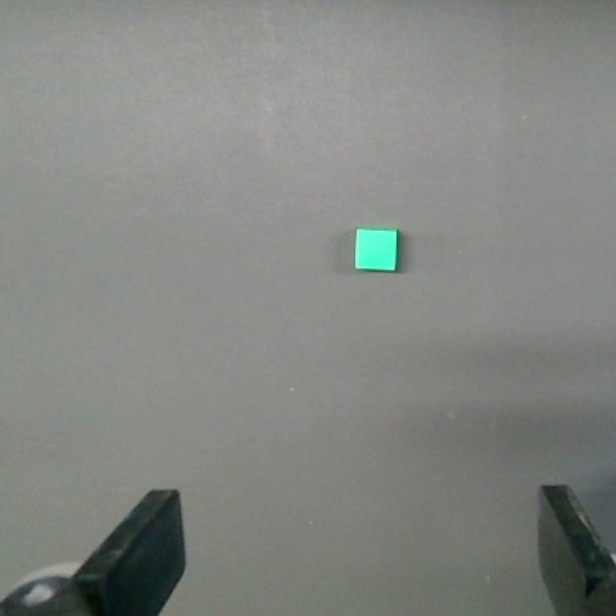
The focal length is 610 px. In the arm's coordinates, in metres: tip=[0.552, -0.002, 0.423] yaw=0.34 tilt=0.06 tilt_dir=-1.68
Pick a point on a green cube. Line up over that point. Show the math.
Green cube: at (373, 242)
Where the gripper would land: (402, 299)
Error right in the image ≈ -0.026 m
Error up in the image ≈ 0.056 m
Image right, in the arm's axes = (cos(yaw), sin(yaw)) = (cos(0.34), sin(0.34)) = (0.943, 0.333)
Image up, in the arm's axes = (-sin(yaw), cos(yaw)) = (-0.333, 0.943)
Move = error right · image right + error up · image up = -0.026 · (0.943, 0.333) + 0.056 · (-0.333, 0.943) = (-0.043, 0.044) m
Goal = tip + move = (0.552, -0.002) + (-0.043, 0.044) = (0.509, 0.042) m
Length of the move = √((-0.043)² + 0.044²) = 0.062 m
Already lined up (within 0.02 m)? 0.062 ≥ 0.02, so no
